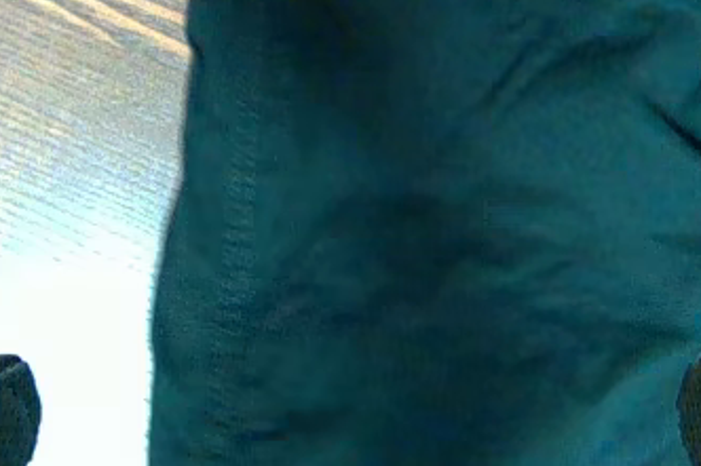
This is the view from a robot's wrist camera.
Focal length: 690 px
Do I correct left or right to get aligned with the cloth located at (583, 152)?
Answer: right
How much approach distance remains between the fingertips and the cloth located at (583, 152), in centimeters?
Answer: 19.3 cm
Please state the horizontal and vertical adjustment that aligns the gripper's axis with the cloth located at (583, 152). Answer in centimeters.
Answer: 9.5 cm to the right, 6.0 cm down
